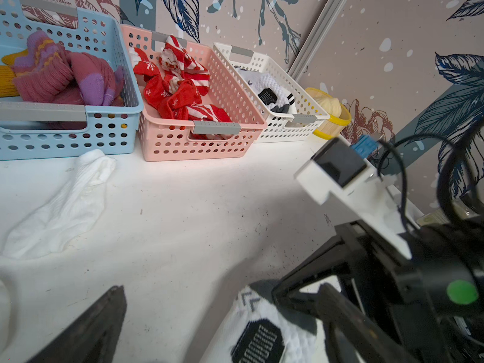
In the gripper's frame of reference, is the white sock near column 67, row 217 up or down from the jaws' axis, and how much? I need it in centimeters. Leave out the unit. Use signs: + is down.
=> 4.5
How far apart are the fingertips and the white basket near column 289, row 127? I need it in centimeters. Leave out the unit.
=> 42.9
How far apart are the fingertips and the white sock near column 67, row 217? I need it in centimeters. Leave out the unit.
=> 20.0
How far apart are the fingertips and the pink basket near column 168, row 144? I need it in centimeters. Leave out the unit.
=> 24.5
